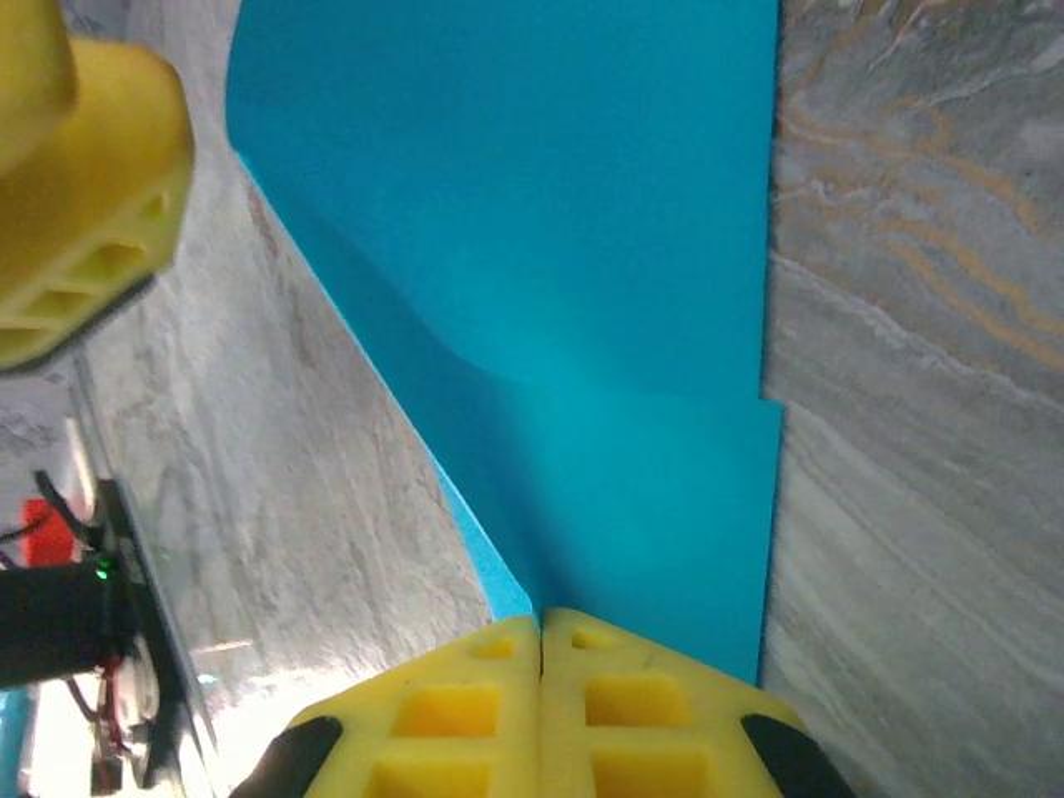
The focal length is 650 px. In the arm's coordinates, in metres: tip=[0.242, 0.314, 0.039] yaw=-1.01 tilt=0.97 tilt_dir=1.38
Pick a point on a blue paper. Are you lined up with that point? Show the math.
Blue paper: at (519, 187)
Spot straight below the gripper: (633, 625)
Error right in the image ≈ -0.021 m
Error up in the image ≈ 0.084 m
Image right, in the arm's axes = (cos(yaw), sin(yaw)) = (cos(-1.01), sin(-1.01)) = (0.532, -0.847)
Image up, in the arm's axes = (-sin(yaw), cos(yaw)) = (0.847, 0.532)
Move = error right × image right + error up × image up = -0.021 × (0.532, -0.847) + 0.084 × (0.847, 0.532) = (0.060, 0.062) m
Goal = tip + move = (0.242, 0.314) + (0.060, 0.062) = (0.302, 0.376) m
Distance to move = √(0.060² + 0.062²) = 0.086 m
Lined up (within 0.02 m)? 0.086 ≥ 0.02, so no
